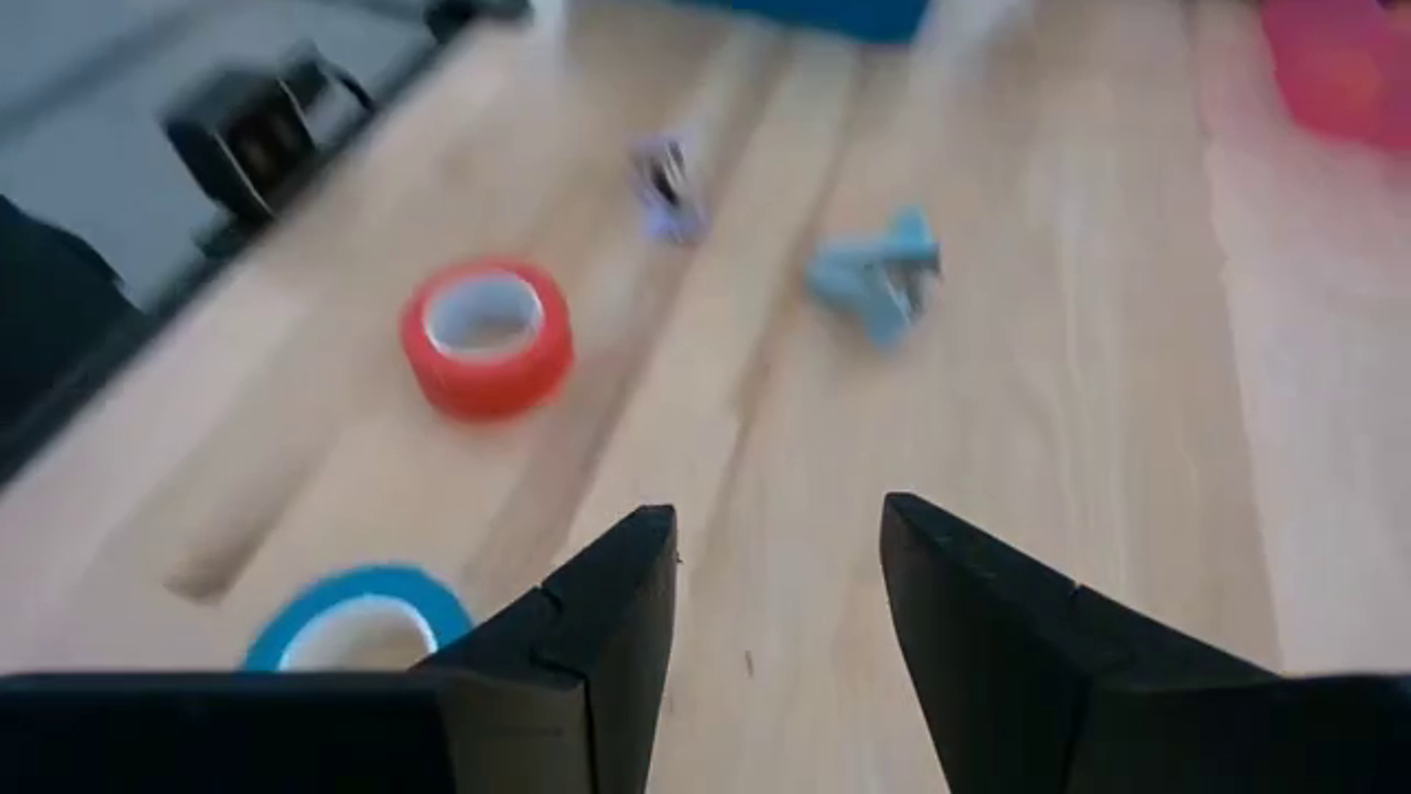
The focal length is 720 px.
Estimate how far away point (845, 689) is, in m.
0.218
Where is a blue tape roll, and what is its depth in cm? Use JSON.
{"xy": [393, 583], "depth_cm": 20.7}
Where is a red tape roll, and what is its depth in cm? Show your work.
Pixel: (488, 340)
Edge pixels: (410, 362), (566, 314)
Span in the image = √((566 - 410)² + (362 - 314)²) = 163 px
True span ≈ 5.8 cm
Distance = focal length · true span / span in the image = 720 · 5.8 / 163 = 25.6 cm
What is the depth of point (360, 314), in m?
0.294
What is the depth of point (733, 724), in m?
0.211
